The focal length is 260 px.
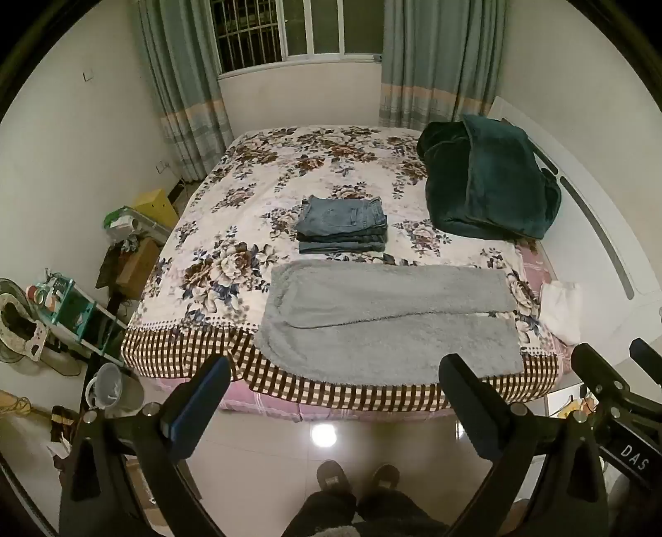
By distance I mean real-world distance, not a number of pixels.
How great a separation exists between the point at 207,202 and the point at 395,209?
92.3 cm

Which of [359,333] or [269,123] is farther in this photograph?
[269,123]

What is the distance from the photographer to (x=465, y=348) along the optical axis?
2.199ft

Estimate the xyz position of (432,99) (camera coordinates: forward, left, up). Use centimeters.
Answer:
(135.6, -71.1, 130.9)

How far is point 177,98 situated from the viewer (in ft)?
4.181

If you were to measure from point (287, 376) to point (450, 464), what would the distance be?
862mm

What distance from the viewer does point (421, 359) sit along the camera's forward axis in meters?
0.663

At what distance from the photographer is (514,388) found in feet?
1.994

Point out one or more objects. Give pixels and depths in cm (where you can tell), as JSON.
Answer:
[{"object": "white cloth", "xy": [561, 310]}, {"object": "fan", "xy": [17, 322]}, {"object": "white headboard", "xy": [596, 231]}, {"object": "dark green blanket", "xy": [488, 186], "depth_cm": 81.3}]

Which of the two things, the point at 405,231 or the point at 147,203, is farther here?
the point at 147,203

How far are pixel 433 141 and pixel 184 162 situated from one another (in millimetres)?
2017

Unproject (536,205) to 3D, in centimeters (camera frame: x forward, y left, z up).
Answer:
(76.1, -84.1, 31.9)

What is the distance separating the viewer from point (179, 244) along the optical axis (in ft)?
3.300

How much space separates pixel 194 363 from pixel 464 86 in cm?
214.4

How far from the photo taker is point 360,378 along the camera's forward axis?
0.643m

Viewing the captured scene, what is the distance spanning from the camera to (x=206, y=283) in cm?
85.3

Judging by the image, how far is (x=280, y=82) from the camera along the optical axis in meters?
1.401

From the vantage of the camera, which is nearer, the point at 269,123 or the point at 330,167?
the point at 330,167
